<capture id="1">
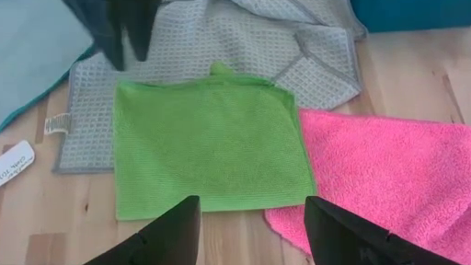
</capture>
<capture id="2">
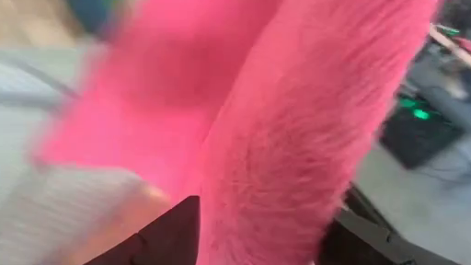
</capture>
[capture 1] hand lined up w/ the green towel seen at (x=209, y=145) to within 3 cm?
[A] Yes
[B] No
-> B
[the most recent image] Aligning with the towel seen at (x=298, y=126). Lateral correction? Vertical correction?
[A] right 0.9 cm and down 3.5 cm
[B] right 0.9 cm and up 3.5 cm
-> B
